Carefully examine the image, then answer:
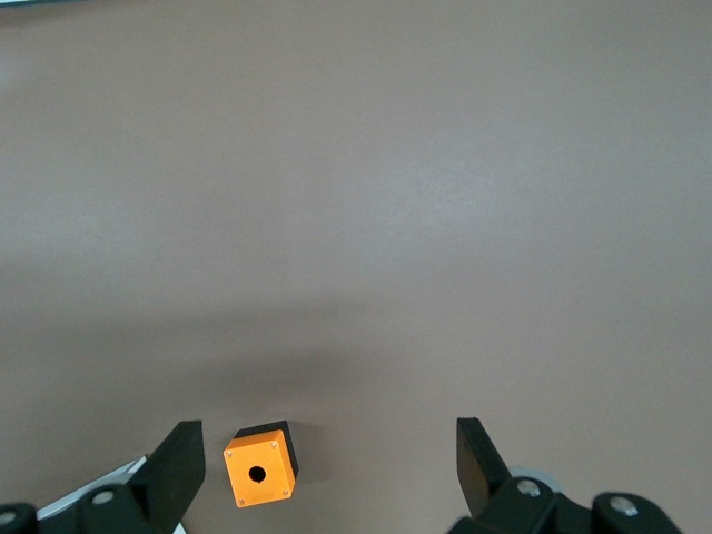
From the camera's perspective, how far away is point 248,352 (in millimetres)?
593

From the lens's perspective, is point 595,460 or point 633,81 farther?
point 595,460

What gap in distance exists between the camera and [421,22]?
0.556 m

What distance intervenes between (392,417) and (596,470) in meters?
0.291

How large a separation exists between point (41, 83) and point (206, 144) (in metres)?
0.239

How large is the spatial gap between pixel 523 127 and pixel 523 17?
0.140 metres

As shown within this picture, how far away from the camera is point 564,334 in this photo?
0.577 m

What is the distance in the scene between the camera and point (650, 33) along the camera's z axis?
1.793 ft

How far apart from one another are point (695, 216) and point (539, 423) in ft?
1.127

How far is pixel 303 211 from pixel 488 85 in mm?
294

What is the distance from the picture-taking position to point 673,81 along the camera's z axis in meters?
0.550

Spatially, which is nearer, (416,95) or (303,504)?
(416,95)

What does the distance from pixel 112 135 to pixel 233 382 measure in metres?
0.375

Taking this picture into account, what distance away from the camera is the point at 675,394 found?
0.577 meters

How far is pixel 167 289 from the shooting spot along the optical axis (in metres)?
0.591

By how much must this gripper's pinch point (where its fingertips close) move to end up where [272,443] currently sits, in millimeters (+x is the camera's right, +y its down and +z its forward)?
(-98, 159, 373)

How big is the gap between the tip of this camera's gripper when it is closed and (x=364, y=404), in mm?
448

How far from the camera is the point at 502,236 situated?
57.1 cm

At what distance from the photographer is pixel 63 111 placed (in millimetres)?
579

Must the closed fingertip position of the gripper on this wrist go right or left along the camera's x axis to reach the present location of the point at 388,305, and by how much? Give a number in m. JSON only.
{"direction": "right", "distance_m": 0.051}

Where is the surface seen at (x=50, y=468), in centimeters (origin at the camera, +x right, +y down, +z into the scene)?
(-44.3, 28.8, 61.4)

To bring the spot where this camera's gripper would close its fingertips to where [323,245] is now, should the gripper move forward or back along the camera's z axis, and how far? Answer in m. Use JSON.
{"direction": "forward", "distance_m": 0.416}

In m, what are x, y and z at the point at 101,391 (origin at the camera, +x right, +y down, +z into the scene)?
(-0.364, 0.173, 0.604)

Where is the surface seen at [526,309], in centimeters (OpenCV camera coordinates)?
(22.6, 5.5, 57.7)
